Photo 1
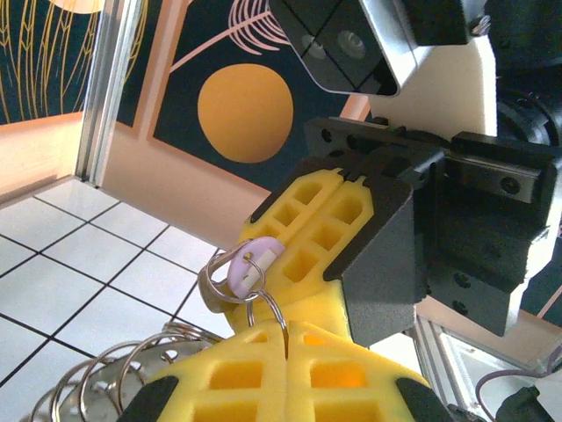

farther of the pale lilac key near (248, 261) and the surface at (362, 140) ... The surface at (362, 140).
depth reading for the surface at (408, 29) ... 9.8cm.
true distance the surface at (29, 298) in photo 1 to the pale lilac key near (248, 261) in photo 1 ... 41.3cm.
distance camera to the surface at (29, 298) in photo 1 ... 40.1cm.
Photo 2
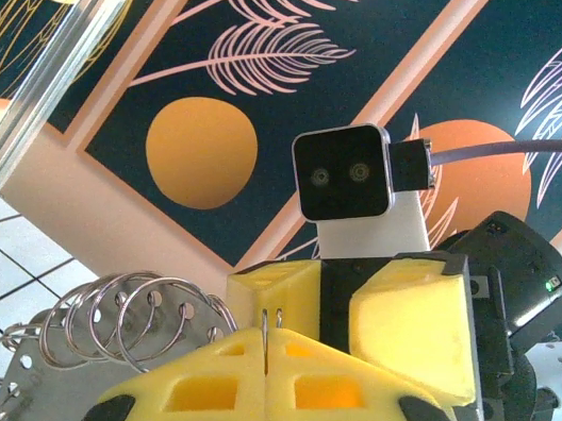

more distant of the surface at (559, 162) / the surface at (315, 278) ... The surface at (559, 162).
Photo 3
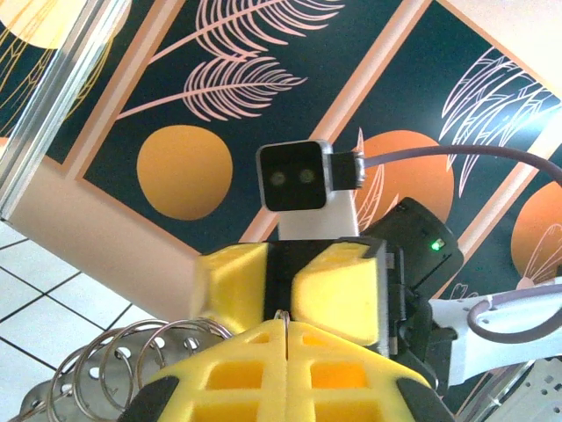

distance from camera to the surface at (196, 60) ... 60.8cm.
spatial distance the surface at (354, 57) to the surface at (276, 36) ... 14.2cm.
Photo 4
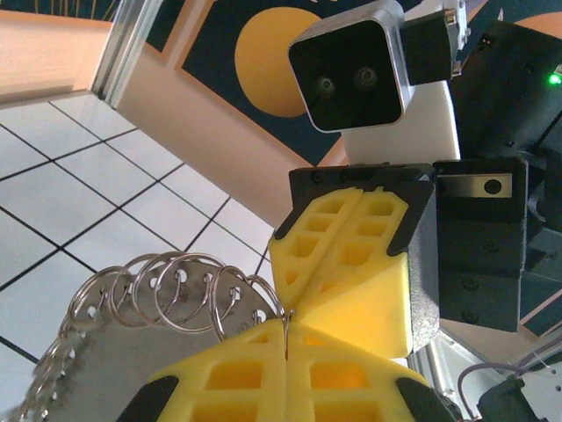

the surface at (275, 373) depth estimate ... 6.6cm.
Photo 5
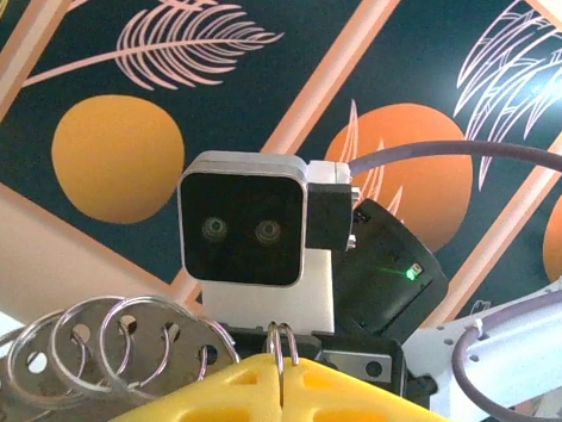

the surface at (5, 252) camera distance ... 64.4cm.
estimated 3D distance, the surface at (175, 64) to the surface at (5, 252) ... 35.1cm.
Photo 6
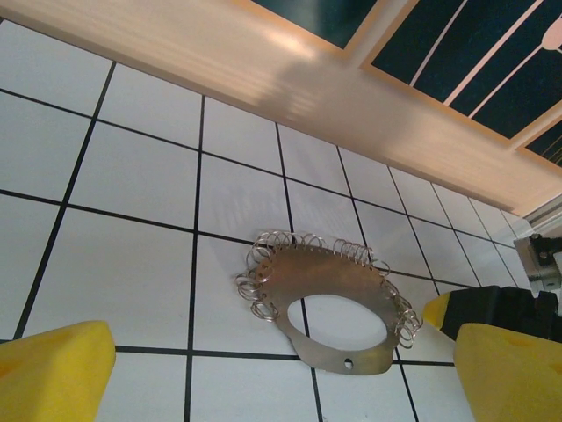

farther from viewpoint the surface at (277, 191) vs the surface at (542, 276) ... The surface at (277, 191).
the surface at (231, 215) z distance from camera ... 32.8cm.
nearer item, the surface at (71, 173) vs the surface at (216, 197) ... The surface at (71, 173).
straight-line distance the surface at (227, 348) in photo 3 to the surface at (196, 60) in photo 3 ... 62.5cm.
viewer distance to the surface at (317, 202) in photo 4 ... 14.1cm.
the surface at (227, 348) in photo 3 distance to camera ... 7.5cm.
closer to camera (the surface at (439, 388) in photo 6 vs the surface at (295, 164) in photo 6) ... The surface at (439, 388) in photo 6.
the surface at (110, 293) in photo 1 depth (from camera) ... 45.4cm.
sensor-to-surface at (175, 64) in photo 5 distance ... 62.2cm.
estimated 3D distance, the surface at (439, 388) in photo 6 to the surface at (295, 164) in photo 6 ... 28.0cm.
